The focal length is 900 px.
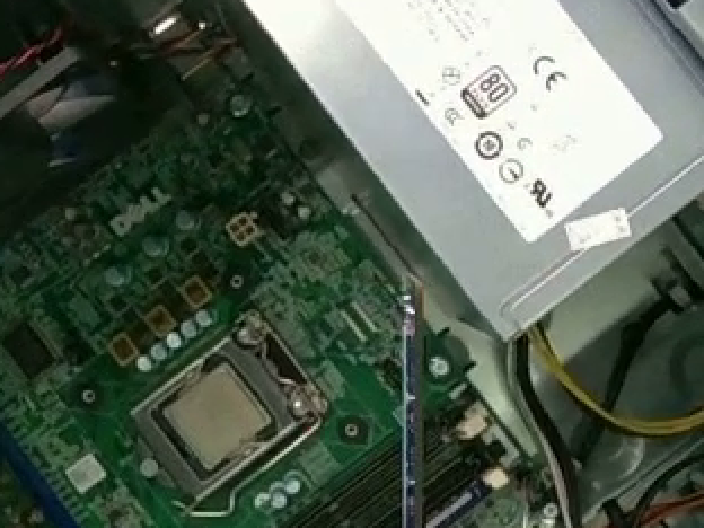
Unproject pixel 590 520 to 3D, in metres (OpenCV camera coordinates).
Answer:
(0.094, 0.101, 0.354)

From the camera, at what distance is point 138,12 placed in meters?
0.28

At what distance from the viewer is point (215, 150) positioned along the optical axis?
36.0 cm

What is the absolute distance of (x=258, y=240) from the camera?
35.9 cm

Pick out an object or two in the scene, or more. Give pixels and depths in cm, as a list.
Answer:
- processor socket [229,414]: 35.2 cm

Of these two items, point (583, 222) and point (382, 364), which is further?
point (382, 364)

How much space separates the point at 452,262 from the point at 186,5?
0.475ft

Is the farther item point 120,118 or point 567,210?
point 120,118

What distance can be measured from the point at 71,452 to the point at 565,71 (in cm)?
24.8

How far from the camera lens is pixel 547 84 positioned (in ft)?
0.71

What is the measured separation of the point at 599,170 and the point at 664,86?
1.03 inches

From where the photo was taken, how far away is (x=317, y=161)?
363mm

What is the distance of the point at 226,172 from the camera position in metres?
0.36

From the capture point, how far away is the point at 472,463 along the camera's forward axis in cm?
34.4

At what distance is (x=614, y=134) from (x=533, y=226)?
0.03m

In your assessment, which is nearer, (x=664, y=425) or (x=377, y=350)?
(x=664, y=425)

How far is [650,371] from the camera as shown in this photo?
0.37 meters

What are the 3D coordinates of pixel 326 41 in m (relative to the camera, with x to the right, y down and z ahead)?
(-0.006, -0.055, 0.219)
